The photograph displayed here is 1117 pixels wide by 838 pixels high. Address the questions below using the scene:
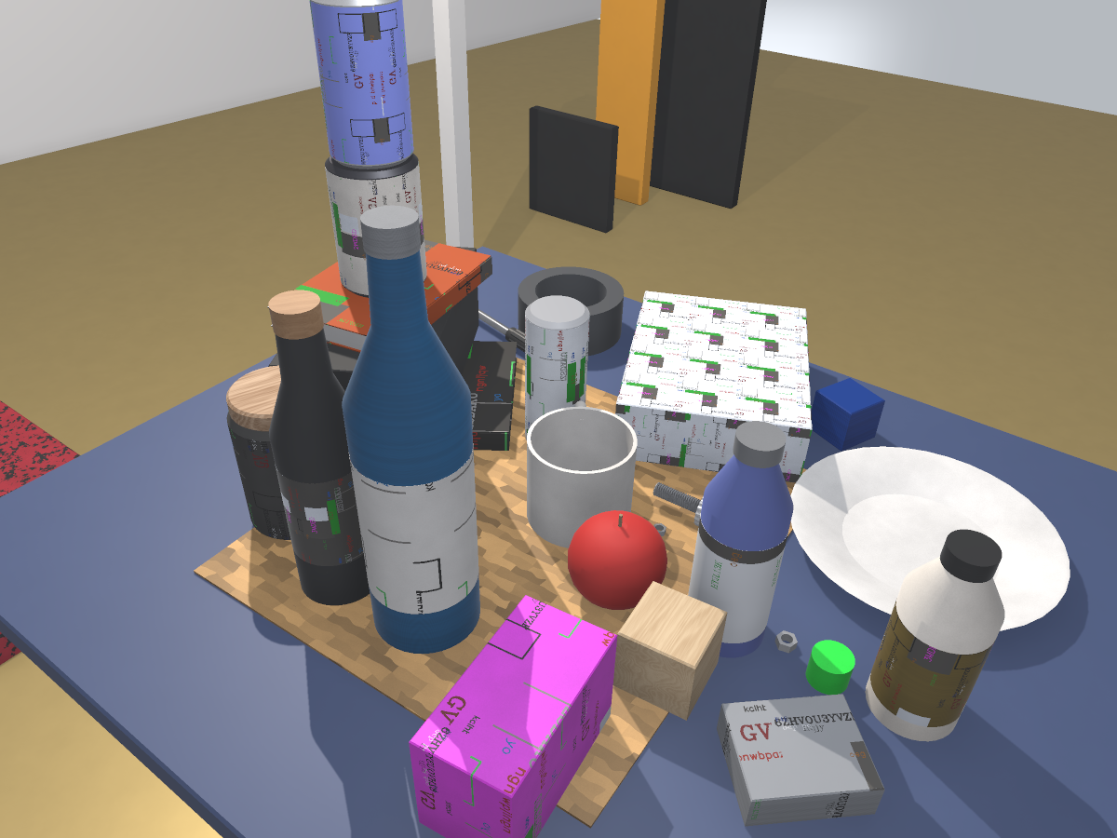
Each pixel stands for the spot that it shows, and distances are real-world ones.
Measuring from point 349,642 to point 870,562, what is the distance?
394 mm

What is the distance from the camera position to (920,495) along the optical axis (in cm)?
75.4

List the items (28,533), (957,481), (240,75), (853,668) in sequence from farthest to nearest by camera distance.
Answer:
(240,75) → (957,481) → (28,533) → (853,668)

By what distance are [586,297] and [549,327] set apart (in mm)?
282

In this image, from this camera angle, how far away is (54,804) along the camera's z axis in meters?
1.343

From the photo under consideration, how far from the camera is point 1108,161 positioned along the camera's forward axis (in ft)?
12.150

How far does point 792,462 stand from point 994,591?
254mm

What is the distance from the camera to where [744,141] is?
3090mm

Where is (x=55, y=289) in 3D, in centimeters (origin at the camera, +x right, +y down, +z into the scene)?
(-148.1, -38.2, 263.5)

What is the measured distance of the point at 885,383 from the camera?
2319 millimetres

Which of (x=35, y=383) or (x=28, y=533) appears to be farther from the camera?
(x=35, y=383)

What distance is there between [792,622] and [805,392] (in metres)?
0.218

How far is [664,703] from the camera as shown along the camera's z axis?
575 millimetres

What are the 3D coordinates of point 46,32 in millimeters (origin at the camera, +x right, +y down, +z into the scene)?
(-1922, -1450, 3356)

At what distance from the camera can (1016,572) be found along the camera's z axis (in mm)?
678

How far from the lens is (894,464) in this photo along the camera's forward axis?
771 millimetres

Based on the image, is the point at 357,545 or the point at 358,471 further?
the point at 357,545
